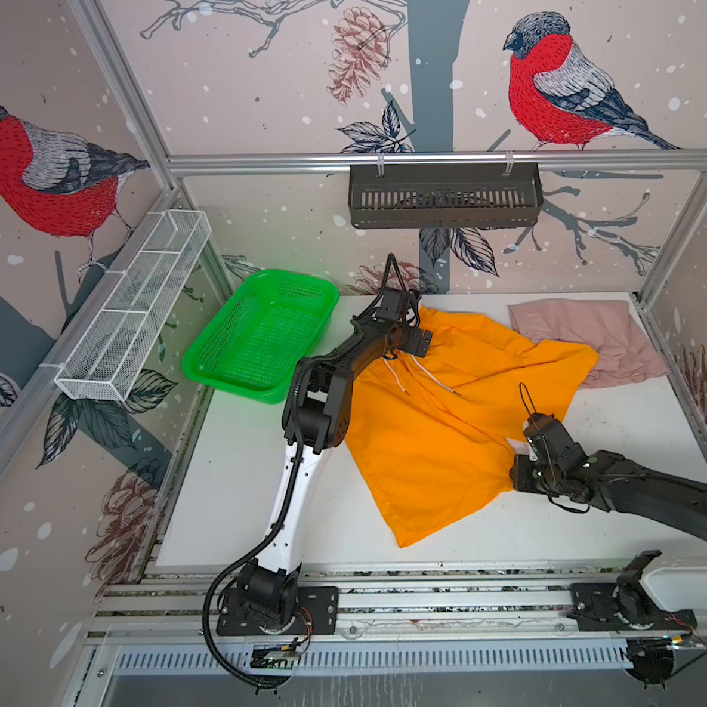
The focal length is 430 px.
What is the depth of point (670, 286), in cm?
117.8
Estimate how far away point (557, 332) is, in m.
1.114
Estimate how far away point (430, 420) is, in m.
0.954
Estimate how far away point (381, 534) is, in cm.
84.3
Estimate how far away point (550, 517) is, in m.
0.849
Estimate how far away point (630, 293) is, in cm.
125.6
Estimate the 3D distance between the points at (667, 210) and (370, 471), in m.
0.939
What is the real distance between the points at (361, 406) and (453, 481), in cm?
26.5
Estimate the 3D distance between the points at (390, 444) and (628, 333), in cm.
67.0
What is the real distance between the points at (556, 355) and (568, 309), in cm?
19.3
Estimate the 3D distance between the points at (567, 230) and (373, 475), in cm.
76.7
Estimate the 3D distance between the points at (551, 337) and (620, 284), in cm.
30.8
